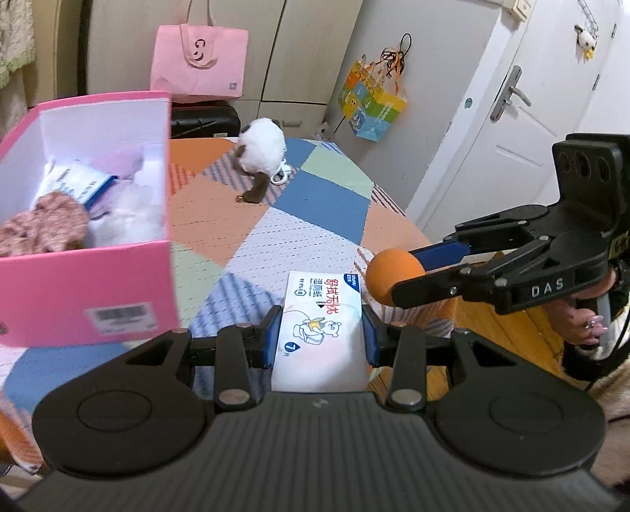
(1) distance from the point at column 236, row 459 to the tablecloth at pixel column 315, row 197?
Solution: Approximately 38.6 cm.
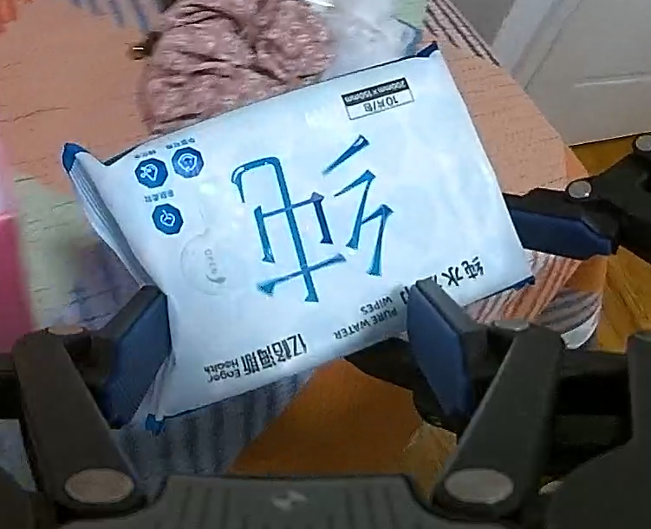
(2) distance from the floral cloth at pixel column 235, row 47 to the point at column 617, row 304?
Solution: Approximately 113.1 cm.
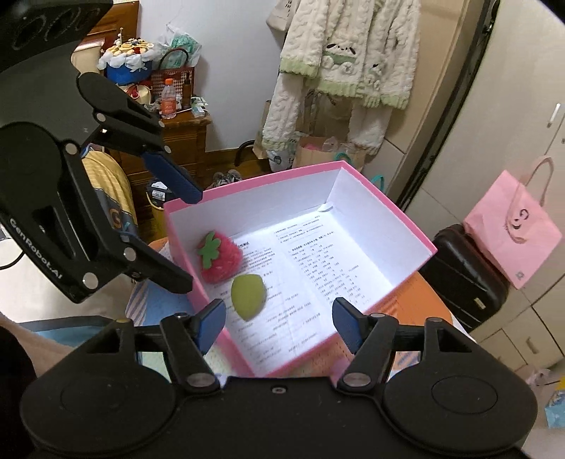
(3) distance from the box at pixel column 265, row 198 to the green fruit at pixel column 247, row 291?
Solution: Approximately 13.2 cm.
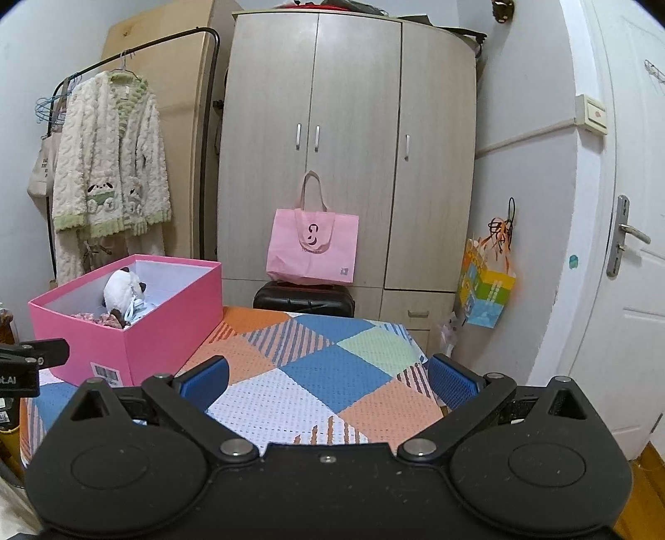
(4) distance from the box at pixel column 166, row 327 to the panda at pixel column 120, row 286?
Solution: Approximately 16.9 cm.
